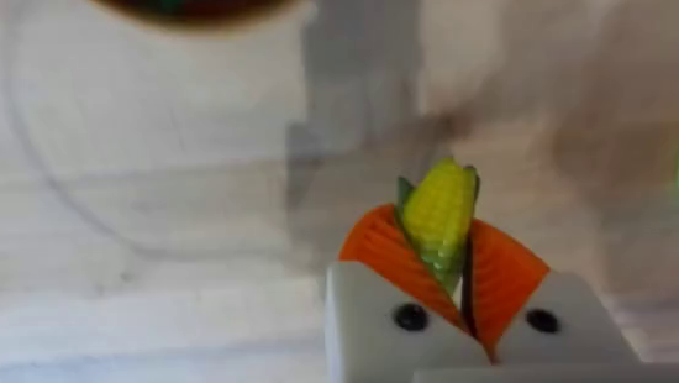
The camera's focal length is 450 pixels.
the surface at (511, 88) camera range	11.7 inches
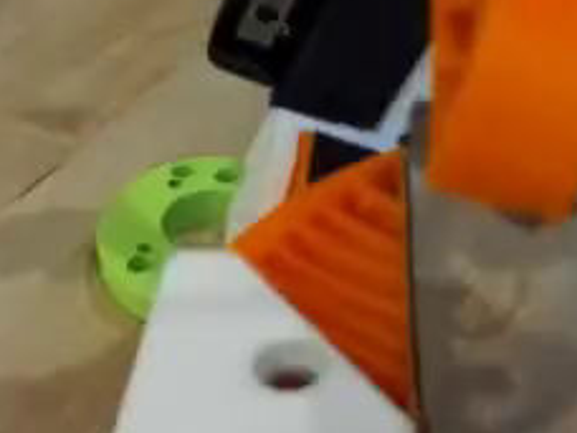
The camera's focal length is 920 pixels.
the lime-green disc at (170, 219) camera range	15.6 inches
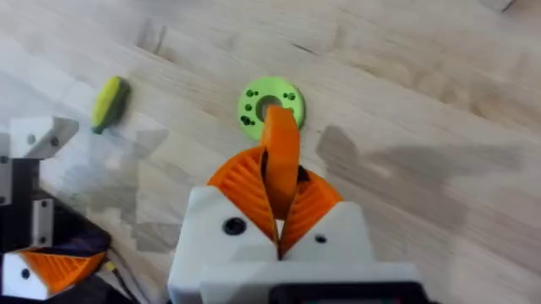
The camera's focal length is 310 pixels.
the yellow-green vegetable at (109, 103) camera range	18.2 inches
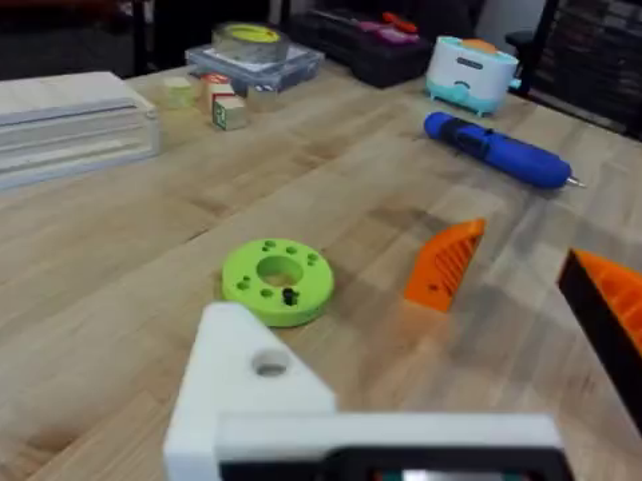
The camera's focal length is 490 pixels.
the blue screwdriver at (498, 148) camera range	24.9 inches
